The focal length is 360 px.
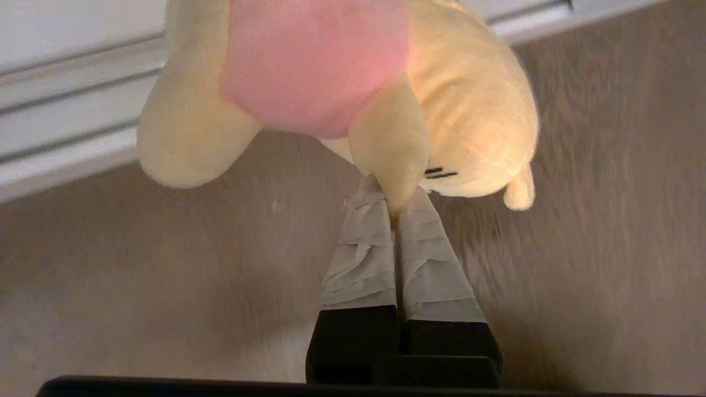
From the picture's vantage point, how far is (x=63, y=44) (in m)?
0.31

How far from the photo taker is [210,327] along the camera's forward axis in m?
0.45

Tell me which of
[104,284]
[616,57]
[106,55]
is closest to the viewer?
[106,55]

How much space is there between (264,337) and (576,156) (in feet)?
1.81

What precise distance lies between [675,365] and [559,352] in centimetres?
31.7

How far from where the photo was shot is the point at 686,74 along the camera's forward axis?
61.2cm

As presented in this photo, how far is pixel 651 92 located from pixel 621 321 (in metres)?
0.42

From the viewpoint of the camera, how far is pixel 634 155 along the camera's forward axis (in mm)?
612

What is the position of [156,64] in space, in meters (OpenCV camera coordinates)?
(-0.182, -0.128, 0.331)

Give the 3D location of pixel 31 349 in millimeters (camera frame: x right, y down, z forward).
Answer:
(-361, 165, 400)

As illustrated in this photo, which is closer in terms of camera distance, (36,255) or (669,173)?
(36,255)

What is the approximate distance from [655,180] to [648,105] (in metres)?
0.14

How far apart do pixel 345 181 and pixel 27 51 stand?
328 millimetres

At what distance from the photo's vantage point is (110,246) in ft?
1.32

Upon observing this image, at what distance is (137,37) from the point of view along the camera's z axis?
321 mm

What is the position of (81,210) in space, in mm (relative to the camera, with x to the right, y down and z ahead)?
(-298, 8, 390)

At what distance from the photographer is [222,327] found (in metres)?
0.46

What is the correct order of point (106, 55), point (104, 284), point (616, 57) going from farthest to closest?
point (616, 57) > point (104, 284) > point (106, 55)

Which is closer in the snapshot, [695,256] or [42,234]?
[42,234]

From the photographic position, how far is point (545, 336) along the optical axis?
624 millimetres

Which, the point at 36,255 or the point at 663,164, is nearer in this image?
the point at 36,255

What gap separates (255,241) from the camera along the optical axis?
1.481ft

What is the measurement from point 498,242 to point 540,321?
179 millimetres
